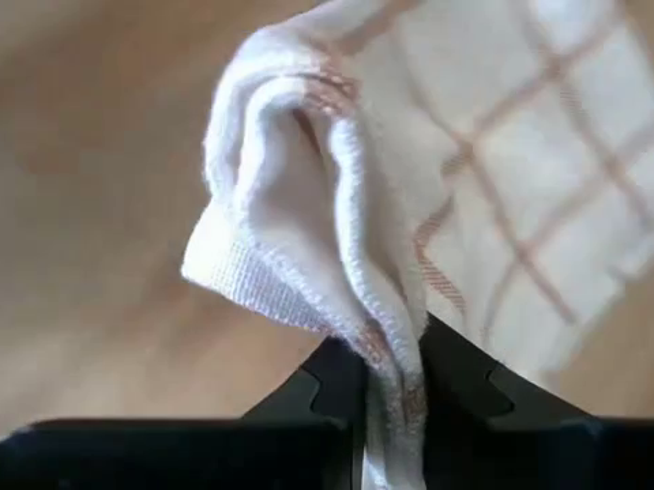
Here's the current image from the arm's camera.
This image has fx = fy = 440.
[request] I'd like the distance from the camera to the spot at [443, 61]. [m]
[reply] 0.144 meters
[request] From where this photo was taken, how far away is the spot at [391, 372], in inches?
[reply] 2.9 inches
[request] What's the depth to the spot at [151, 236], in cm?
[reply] 14.8 centimeters
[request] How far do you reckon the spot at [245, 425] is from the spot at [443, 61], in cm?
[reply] 14.0 centimeters
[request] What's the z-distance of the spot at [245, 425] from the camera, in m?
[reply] 0.034 meters
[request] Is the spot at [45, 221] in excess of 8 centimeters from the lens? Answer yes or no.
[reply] Yes
